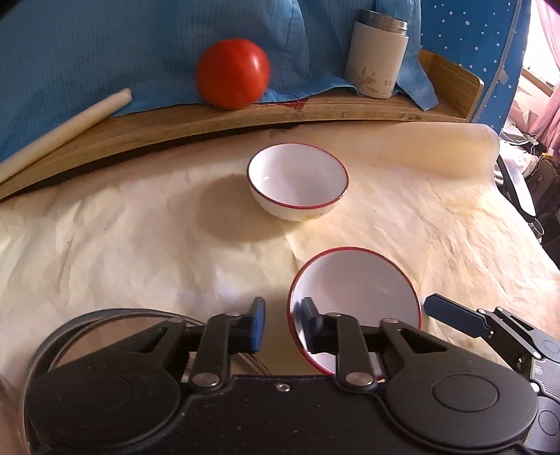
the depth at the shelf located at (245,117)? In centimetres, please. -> Roughly 21.8 centimetres.
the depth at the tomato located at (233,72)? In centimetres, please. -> Roughly 18.5 centimetres.
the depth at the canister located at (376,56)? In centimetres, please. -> Roughly 22.6 centimetres.
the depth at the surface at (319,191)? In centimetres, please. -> Roughly 23.5 centimetres.
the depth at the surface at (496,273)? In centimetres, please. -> Roughly 20.7 centimetres.
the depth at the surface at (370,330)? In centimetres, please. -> Roughly 9.3 centimetres.
